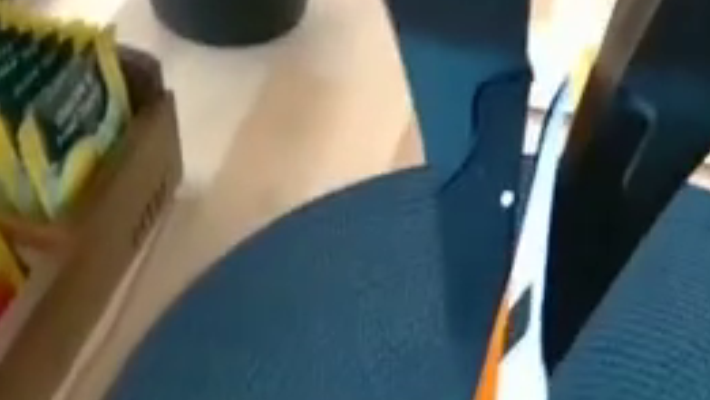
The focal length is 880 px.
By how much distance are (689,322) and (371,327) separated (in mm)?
132

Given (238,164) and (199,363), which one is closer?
(199,363)

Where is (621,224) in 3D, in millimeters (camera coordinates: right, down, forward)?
(35, 3, 116)

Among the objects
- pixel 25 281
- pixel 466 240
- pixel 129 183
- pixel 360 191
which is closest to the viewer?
pixel 466 240

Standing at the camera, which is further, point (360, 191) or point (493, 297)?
point (360, 191)

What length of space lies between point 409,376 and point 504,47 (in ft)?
0.780

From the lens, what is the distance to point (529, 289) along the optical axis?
0.326 ft

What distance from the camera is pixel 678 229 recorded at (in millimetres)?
393

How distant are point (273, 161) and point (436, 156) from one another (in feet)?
0.960

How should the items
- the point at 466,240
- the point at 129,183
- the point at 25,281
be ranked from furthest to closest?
the point at 129,183 → the point at 25,281 → the point at 466,240

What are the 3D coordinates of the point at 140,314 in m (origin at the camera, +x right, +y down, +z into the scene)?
(-0.085, 0.045, 0.346)

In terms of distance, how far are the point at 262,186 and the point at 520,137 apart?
286 mm

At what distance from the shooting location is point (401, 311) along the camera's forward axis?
35.2 cm

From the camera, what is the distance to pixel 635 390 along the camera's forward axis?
1.099 ft

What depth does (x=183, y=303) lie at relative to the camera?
1.138 ft

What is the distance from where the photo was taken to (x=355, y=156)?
1.355ft

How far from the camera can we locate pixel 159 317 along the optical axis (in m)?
0.342

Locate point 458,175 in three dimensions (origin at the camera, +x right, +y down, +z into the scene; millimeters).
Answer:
(14, -3, 119)

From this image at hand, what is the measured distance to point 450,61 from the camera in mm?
111

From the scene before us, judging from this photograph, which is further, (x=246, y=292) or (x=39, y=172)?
(x=246, y=292)

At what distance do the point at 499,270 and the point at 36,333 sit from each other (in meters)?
0.222

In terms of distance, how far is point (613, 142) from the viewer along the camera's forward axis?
114 millimetres

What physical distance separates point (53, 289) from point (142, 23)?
0.199 metres
